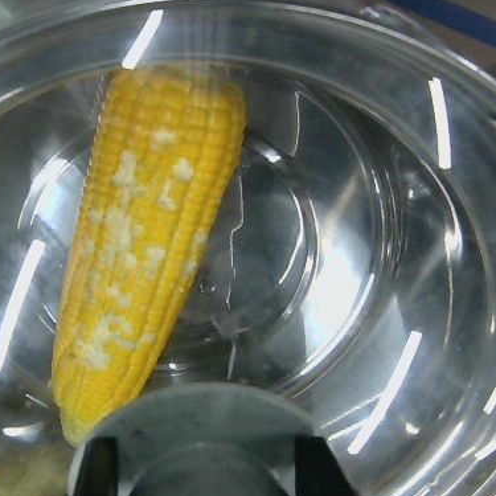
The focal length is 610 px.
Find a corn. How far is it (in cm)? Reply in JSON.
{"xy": [167, 143], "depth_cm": 19.7}
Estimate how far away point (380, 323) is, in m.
0.270
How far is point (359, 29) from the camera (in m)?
0.150
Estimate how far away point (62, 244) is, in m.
0.279
